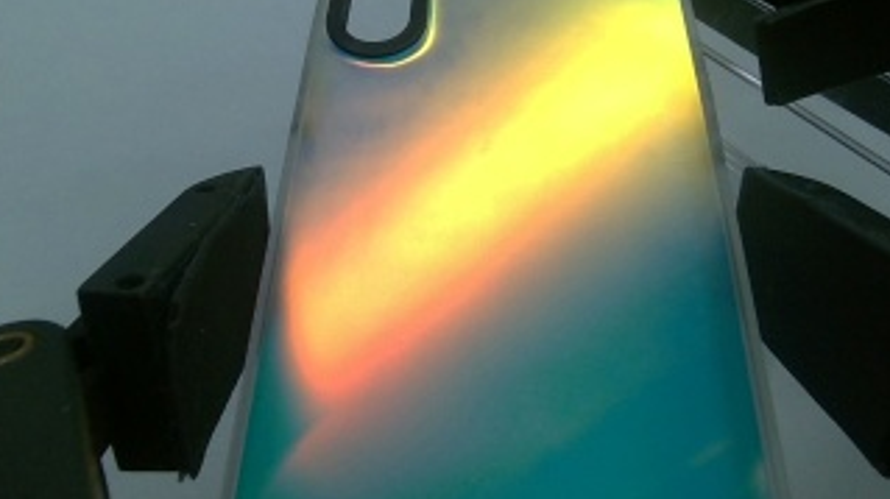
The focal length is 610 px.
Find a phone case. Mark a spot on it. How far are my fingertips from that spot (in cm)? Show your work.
Where the fingertips would meet: pixel (492, 206), depth: about 11.2 cm
Phone case: pixel (500, 377), depth: about 7.6 cm
Forward = object depth - fingertip depth = 7.6 - 11.2 = -3.6 cm
Right of the fingertips: about -0.2 cm
Down from the fingertips: about 2.1 cm
Total distance = sqrt(forward^2 + right^2 + down^2) = sqrt((-3.6)^2 + (-0.2)^2 + 2.1^2) = 4.2 cm
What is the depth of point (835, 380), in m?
0.081
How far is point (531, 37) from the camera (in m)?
0.098
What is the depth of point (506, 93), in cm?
9.3
